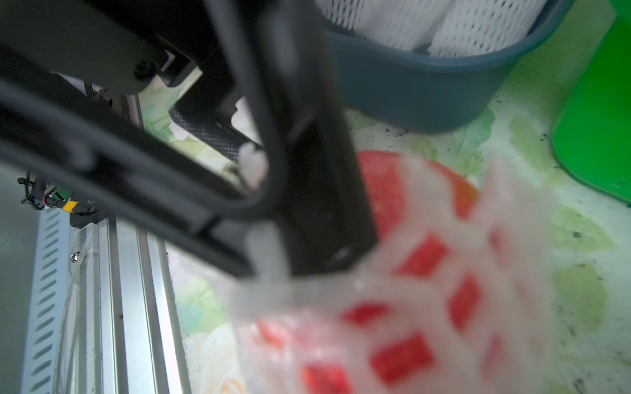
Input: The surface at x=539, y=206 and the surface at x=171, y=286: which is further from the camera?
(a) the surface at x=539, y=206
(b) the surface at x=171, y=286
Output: b
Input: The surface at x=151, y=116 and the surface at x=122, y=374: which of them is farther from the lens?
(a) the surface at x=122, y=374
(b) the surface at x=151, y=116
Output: b
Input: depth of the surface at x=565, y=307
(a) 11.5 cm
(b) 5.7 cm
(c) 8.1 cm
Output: a
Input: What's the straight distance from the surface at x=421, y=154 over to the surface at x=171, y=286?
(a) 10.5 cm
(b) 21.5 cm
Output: b
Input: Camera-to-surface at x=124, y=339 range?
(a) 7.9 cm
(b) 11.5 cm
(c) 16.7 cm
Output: c
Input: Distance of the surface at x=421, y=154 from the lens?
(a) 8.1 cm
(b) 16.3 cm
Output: b
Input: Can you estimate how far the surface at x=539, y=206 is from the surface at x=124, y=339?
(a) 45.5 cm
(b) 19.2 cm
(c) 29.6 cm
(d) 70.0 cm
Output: c
